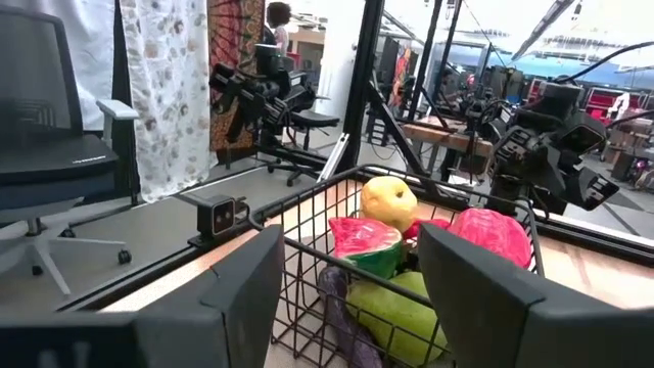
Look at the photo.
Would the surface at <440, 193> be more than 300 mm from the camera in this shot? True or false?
True.
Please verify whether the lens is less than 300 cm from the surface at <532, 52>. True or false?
False.
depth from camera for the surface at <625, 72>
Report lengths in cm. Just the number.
356.4
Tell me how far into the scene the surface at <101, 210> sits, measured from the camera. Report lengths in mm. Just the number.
2382
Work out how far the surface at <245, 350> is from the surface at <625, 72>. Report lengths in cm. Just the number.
502.7
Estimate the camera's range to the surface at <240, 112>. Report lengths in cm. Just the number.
78.6
